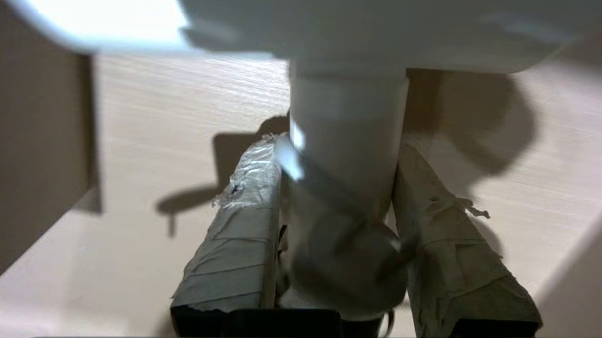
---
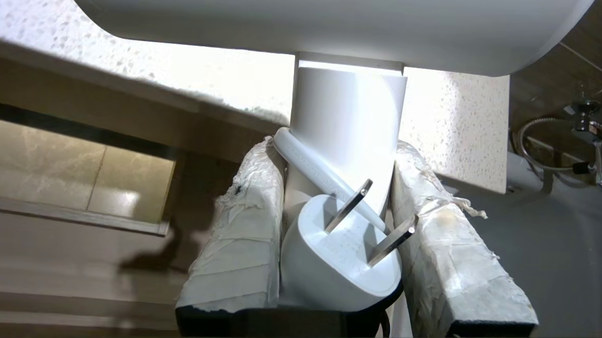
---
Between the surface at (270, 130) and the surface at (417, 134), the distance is 172 millimetres.
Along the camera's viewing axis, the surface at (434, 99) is 393 millimetres out.
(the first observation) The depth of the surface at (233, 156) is 162 millimetres.
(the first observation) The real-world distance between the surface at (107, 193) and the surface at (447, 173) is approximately 171 millimetres.
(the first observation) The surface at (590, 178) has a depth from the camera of 157 millimetres.
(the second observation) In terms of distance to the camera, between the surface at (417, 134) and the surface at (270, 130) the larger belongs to the surface at (417, 134).
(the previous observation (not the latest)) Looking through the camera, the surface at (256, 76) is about 145 millimetres away.
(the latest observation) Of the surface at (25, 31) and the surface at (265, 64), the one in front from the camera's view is the surface at (25, 31).
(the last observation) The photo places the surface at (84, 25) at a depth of 248 millimetres.
